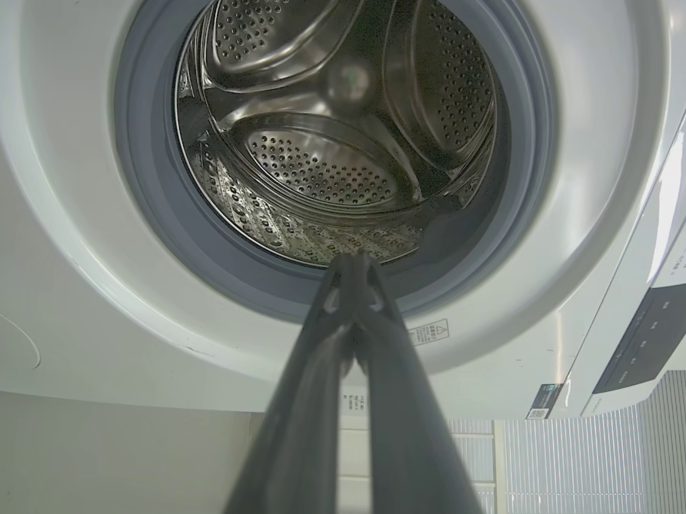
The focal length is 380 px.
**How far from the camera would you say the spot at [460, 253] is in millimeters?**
344 mm

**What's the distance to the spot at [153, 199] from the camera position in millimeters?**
329 mm

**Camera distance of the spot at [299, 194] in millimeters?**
721 mm

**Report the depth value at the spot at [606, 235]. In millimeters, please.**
296 mm

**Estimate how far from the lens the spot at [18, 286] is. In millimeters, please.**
376 mm

